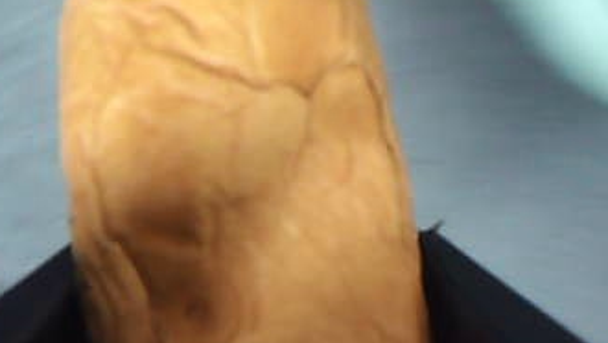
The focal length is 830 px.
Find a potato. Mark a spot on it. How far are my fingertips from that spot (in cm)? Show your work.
Where the fingertips would meet: pixel (261, 261), depth ≈ 12.3 cm
Potato: pixel (242, 214), depth ≈ 9.9 cm
Ahead = object depth − fingertip depth = 9.9 − 12.3 = -2.4 cm
Right of the fingertips ≈ -0.2 cm
Down from the fingertips ≈ -1.1 cm
Total distance = √(ahead² + right² + down²) = √((-2.4)² + (-0.2)² + (-1.1)²) = 2.6 cm
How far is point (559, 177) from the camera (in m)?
0.271
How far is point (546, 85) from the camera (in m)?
0.266
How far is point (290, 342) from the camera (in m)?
0.098
